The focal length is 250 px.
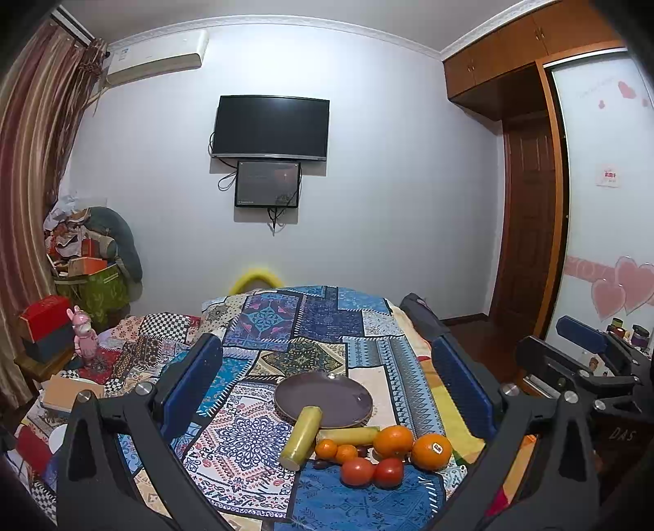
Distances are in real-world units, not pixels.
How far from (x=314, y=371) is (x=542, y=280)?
1.969 metres

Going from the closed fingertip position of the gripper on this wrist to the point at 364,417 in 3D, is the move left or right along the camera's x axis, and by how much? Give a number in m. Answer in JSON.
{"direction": "right", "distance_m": 0.065}

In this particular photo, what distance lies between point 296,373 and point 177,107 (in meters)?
1.777

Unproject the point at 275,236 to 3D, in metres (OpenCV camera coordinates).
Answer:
(-0.336, -0.173, 1.580)

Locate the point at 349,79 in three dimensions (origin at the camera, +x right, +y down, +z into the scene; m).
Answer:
(0.153, -1.326, 1.446)

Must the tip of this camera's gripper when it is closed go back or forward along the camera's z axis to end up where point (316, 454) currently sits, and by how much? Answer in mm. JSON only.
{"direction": "forward", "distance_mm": 155}

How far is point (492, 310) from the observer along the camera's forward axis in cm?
202.1

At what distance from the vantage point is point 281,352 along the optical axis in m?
0.633

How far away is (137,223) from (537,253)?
3011mm

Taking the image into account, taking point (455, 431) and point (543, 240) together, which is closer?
point (455, 431)

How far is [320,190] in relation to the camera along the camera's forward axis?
5.188 feet

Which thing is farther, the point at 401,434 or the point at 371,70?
the point at 371,70

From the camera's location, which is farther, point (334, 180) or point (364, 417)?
point (334, 180)

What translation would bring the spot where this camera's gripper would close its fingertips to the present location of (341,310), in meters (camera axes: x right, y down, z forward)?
(0.044, 0.123, 0.714)

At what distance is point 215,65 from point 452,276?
2.507 meters

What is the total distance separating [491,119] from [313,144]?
1826mm

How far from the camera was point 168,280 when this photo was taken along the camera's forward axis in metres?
1.458

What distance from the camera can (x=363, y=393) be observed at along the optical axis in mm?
473

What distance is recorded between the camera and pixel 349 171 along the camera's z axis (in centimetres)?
159.5

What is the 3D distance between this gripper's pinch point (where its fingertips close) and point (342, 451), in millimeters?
291

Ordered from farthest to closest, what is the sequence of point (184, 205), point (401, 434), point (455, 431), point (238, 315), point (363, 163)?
point (363, 163) → point (184, 205) → point (238, 315) → point (455, 431) → point (401, 434)

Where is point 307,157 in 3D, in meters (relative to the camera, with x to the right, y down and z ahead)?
(-0.125, -0.652, 1.452)

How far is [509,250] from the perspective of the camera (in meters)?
1.839

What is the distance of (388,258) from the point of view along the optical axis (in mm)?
1790

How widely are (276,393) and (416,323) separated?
1.480 metres

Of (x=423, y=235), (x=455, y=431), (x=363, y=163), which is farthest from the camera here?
(x=423, y=235)

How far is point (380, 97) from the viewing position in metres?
1.522
